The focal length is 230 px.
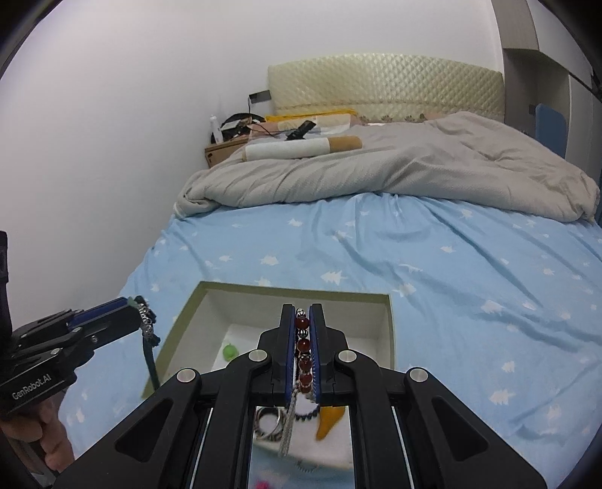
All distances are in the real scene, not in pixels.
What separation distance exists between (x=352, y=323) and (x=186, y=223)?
0.571m

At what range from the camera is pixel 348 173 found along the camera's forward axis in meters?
0.558

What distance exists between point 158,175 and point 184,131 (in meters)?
0.367

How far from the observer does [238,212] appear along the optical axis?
628mm

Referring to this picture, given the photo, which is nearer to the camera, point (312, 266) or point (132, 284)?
point (312, 266)

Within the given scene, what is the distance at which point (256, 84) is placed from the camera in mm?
1372

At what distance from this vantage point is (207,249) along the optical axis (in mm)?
517

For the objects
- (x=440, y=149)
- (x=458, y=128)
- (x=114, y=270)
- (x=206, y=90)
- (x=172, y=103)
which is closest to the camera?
(x=440, y=149)

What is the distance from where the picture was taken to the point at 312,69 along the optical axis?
3.882 feet

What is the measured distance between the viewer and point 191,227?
613 mm

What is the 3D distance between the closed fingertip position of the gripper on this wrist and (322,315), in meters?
0.026

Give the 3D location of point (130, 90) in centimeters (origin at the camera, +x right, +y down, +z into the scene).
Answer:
(-85.1, -81.2, 71.8)

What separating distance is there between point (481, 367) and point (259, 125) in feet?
4.853

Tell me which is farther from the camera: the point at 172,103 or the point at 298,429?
the point at 172,103

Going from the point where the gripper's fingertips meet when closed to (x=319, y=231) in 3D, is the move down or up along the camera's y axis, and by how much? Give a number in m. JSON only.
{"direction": "up", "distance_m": 0.078}

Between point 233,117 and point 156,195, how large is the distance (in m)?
0.926

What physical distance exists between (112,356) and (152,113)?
1.208 metres

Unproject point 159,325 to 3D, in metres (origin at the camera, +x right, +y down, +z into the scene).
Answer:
(-0.266, 0.143, 0.369)

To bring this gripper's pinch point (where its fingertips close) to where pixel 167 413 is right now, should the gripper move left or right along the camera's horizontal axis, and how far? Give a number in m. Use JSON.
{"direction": "left", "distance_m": 0.042}

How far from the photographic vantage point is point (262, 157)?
747 millimetres

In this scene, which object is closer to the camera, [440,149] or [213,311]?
[213,311]

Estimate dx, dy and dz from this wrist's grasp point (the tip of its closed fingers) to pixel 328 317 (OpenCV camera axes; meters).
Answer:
(0.035, 0.045, 0.145)

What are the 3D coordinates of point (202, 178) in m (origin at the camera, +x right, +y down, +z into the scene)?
(-0.312, -0.237, 0.681)

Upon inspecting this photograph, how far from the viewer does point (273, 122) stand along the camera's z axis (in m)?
1.253

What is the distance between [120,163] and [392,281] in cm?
119.4

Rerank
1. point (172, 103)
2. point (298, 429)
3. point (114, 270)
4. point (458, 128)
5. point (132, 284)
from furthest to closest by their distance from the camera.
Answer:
1. point (172, 103)
2. point (114, 270)
3. point (458, 128)
4. point (132, 284)
5. point (298, 429)

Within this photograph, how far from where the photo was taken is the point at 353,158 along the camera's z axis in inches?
23.04
